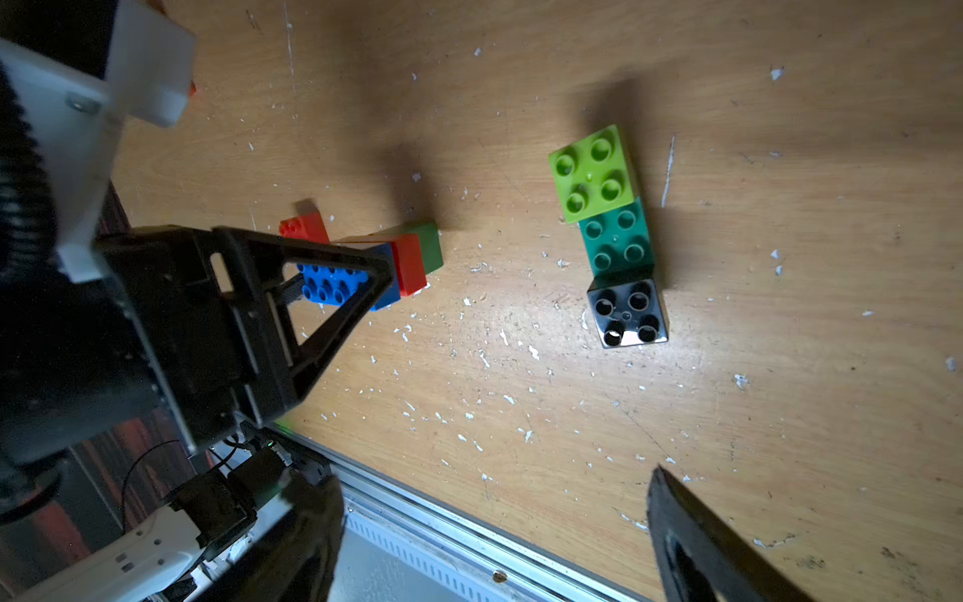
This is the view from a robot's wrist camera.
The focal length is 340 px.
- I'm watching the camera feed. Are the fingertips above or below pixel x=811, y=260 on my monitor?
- below
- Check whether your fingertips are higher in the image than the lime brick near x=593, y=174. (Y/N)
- N
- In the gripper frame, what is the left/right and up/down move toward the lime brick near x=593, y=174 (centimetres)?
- 4.5 centimeters right, 6.7 centimeters up
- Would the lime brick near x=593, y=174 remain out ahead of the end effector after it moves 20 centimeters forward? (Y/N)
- N
